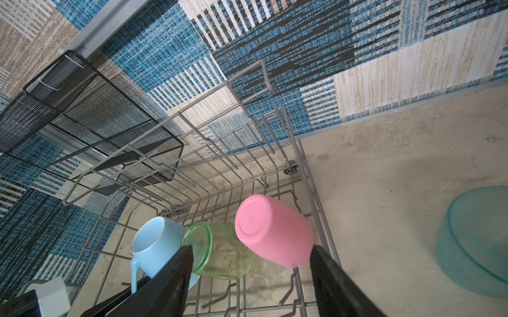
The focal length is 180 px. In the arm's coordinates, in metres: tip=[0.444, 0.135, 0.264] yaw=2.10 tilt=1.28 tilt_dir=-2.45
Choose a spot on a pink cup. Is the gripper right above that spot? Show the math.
Pink cup: pixel (274, 230)
Spot straight below the gripper: (332, 308)
Error right in the image ≈ -0.021 m
Error up in the image ≈ 0.055 m
Image right, in the arm's axes = (cos(yaw), sin(yaw)) = (cos(2.10), sin(2.10)) = (-0.505, 0.863)
Image up, in the arm's axes = (-sin(yaw), cos(yaw)) = (-0.863, -0.505)
Move = error right × image right + error up × image up = -0.021 × (-0.505, 0.863) + 0.055 × (-0.863, -0.505) = (-0.037, -0.046) m
Goal = tip + move = (0.444, 0.135) + (-0.037, -0.046) = (0.407, 0.089) m
Distance to move = √((-0.037)² + (-0.046)²) = 0.059 m
Lined up (within 0.02 m)? 0.059 ≥ 0.02, so no
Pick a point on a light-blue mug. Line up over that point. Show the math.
Light-blue mug: pixel (157, 238)
Spot straight below the gripper: (332, 308)
Error right in the image ≈ -0.197 m
Error up in the image ≈ 0.075 m
Image right, in the arm's axes = (cos(yaw), sin(yaw)) = (cos(2.10), sin(2.10)) = (-0.505, 0.863)
Image up, in the arm's axes = (-sin(yaw), cos(yaw)) = (-0.863, -0.505)
Move = error right × image right + error up × image up = -0.197 × (-0.505, 0.863) + 0.075 × (-0.863, -0.505) = (0.035, -0.208) m
Goal = tip + move = (0.444, 0.135) + (0.035, -0.208) = (0.479, -0.073) m
Distance to move = √(0.035² + (-0.208)²) = 0.211 m
Lined up before moving (within 0.02 m)? 0.211 ≥ 0.02, so no
